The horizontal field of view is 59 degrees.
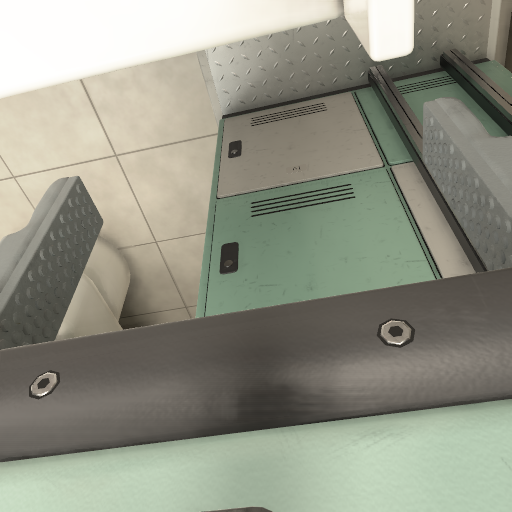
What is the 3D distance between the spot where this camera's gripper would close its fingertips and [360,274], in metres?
0.39

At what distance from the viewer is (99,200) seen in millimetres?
1299

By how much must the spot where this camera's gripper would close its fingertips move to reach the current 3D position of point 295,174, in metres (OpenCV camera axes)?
(0.064, -0.098, 0.560)

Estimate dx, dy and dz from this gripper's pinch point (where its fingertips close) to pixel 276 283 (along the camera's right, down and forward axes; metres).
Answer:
(0.026, 0.062, 0.386)

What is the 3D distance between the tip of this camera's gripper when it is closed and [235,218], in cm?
50.6

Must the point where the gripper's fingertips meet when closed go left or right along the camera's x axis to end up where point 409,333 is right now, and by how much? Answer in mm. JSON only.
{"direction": "right", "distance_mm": 22}

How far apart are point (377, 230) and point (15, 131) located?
101.0 cm

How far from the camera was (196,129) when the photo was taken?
116.3 centimetres

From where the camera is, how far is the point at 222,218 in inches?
26.06

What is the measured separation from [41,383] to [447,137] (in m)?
0.11

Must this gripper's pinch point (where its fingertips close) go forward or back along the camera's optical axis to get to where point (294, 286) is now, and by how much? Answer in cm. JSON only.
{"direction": "forward", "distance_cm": 37.5}

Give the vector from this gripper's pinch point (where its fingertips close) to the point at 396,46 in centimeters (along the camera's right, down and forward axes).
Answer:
(4.9, -4.1, 0.3)

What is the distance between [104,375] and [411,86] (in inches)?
36.01

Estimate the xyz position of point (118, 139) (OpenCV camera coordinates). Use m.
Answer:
(-0.356, -0.302, 1.178)

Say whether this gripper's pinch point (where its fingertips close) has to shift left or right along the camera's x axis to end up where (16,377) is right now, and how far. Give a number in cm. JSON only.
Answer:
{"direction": "left", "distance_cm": 3.4}

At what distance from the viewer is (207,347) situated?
0.213 feet

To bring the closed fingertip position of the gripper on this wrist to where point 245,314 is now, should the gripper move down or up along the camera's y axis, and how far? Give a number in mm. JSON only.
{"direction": "down", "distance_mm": 38}

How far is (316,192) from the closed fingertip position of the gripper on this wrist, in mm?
522

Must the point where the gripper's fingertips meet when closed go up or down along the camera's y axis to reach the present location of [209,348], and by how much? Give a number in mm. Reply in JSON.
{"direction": "down", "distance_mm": 42}

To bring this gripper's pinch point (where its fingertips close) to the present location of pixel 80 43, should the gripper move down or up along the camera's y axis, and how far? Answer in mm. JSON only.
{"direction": "up", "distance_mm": 68}
